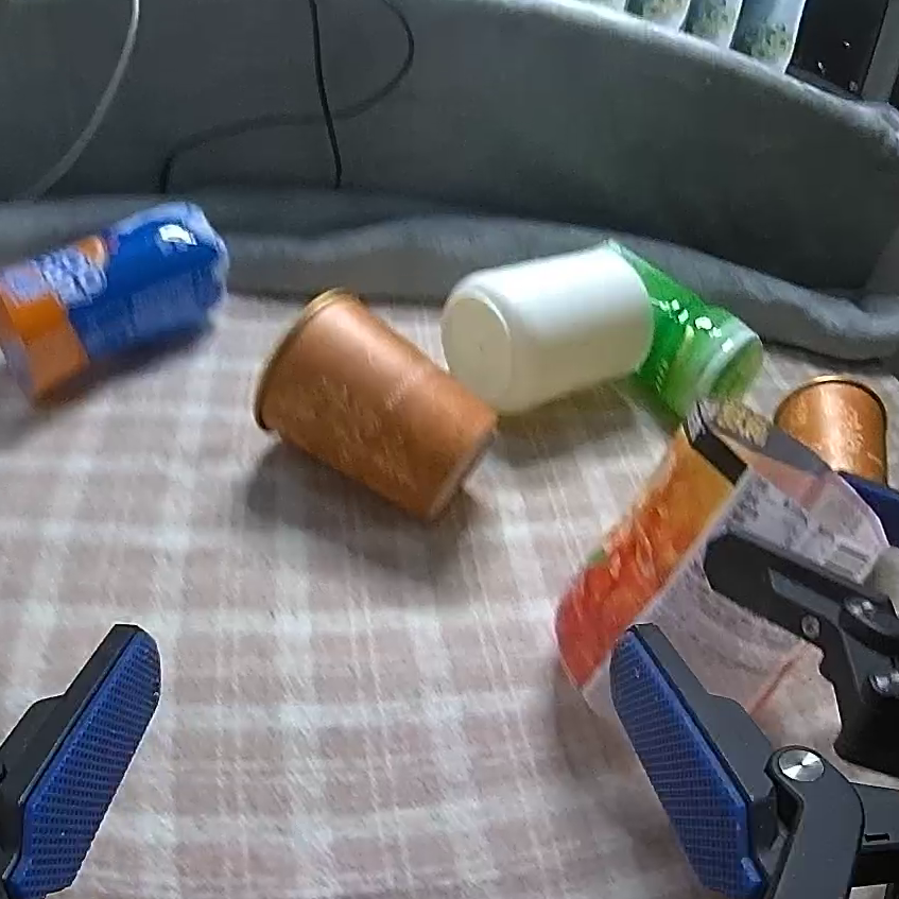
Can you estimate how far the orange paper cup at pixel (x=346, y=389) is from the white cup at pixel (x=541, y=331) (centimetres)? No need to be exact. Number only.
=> 10
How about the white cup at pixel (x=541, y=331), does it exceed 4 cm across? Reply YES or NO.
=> YES
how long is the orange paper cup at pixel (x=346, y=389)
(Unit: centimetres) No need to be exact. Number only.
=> 9
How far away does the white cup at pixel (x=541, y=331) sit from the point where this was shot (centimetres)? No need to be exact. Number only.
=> 29
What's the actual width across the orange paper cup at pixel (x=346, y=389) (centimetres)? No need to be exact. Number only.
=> 6
